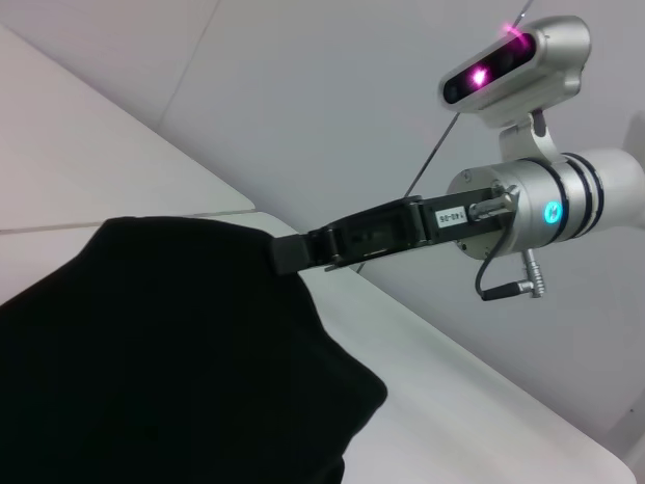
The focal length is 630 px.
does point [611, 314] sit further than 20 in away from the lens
Yes.
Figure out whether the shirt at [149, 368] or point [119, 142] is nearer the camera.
The shirt at [149, 368] is the nearer one.
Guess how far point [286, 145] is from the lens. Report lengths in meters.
0.900 m from the camera.
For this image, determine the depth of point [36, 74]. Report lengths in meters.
Around 0.860 m.
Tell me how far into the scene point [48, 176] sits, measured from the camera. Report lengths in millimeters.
Approximately 599 mm.
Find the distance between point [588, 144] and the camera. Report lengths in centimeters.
78.9 cm or so.
